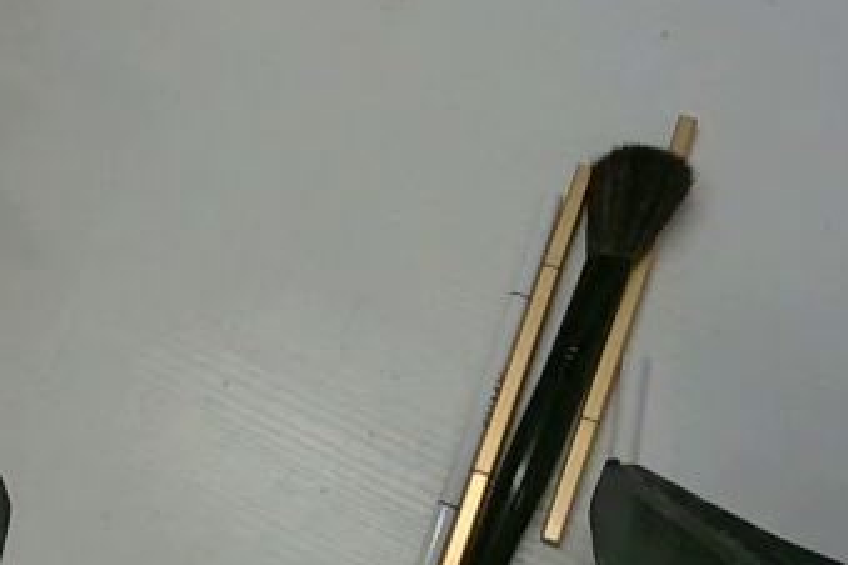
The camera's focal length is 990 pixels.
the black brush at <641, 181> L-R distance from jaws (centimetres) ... right: 11
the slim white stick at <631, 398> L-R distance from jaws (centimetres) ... right: 11
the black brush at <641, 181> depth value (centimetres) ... 31
